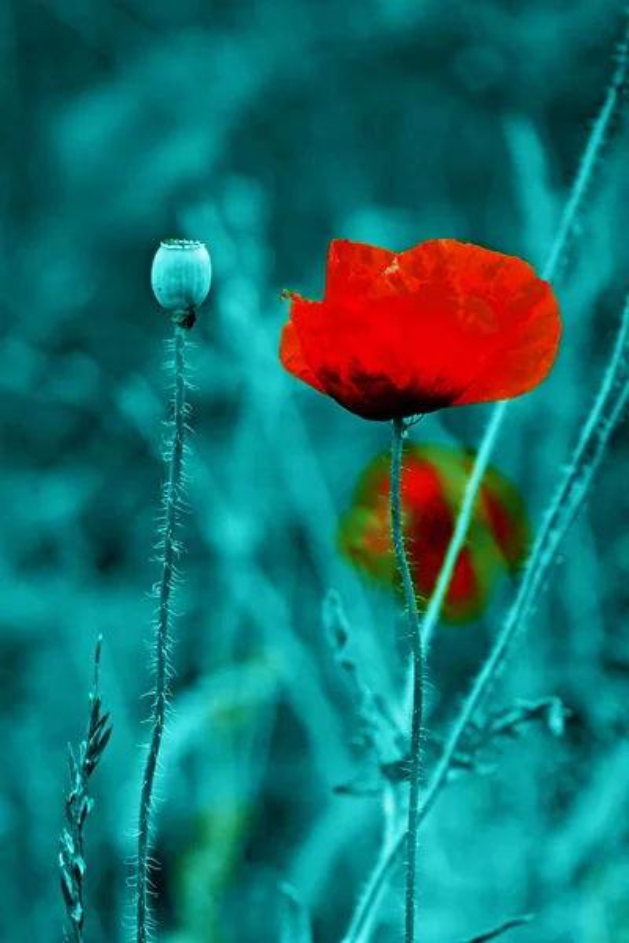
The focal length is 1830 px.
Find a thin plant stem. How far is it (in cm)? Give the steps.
Position in the image: (164, 623)
Edge pixels: (140, 939), (183, 330)
Apparent size = √((183 - 140)² + (939 - 330)²) = 611 px
Actual size ≈ 12.0 cm
Distance = focal length × actual size / apparent size = 1830 × 12.0 / 611 = 35.9 cm
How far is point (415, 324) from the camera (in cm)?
39.3
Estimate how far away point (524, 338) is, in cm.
40.4
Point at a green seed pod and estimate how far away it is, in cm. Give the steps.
Position in the image: (181, 274)
Edge pixels: (178, 313), (183, 239)
Apparent size = √((183 - 178)² + (313 - 239)²) = 74 px
Actual size ≈ 1.5 cm
Distance = focal length × actual size / apparent size = 1830 × 1.5 / 74 = 37.1 cm
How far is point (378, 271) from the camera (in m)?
0.419
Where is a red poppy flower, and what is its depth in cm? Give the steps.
Position in the image: (422, 327)
Edge pixels: (283, 337), (560, 321)
Apparent size = √((560 - 283)² + (337 - 321)²) = 277 px
Actual size ≈ 6.0 cm
Distance = focal length × actual size / apparent size = 1830 × 6.0 / 277 = 39.6 cm
